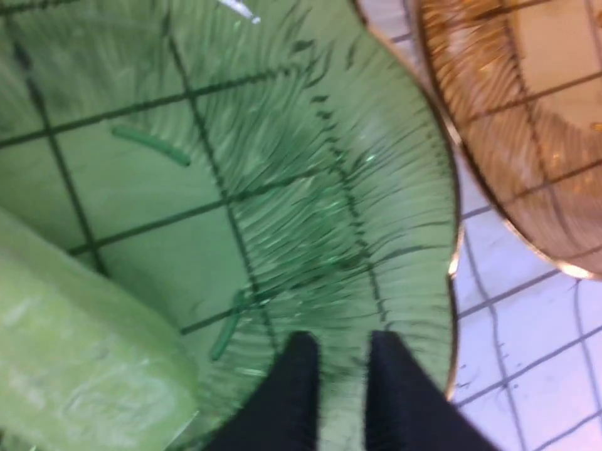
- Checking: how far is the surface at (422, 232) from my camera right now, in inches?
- I'd estimate 8.2 in.
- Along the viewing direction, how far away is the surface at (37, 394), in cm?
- 15.4 cm, roughly.
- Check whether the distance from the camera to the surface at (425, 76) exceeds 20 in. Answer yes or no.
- No
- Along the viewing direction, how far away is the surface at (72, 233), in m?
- Roughly 0.196 m from the viewpoint.
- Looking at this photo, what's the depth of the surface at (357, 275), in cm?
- 22.5 cm, roughly.
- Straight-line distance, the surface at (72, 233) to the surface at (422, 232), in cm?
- They're about 12.2 cm apart.
